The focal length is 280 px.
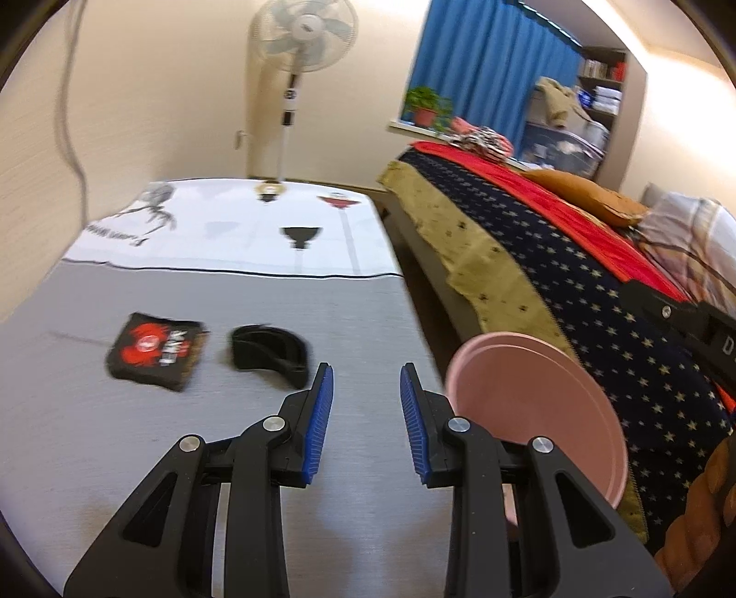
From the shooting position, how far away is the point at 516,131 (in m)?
1.966

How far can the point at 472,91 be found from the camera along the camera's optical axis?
1.747m

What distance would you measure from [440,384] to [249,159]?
1566mm

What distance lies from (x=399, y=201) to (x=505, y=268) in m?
0.655

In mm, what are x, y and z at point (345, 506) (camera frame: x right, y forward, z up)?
(-13, 135, -121)

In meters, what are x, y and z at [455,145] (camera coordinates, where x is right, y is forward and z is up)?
(0.321, 0.900, 0.572)

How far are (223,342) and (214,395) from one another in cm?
5.3

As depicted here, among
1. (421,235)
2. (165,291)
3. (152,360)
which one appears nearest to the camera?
(152,360)

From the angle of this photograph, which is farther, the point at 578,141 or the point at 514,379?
the point at 578,141

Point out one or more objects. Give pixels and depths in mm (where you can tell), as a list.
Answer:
- grey table [138,460]
- pink bin [529,391]: 331 mm

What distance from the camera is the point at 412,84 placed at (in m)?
1.670

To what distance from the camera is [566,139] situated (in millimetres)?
1544

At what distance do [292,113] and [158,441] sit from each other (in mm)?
1358

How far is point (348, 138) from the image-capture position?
1379 mm

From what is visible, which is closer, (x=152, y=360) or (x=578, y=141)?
(x=152, y=360)

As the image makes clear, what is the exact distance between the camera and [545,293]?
37.6 centimetres

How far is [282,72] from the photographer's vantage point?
106.6 centimetres

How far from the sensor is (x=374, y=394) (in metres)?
0.205
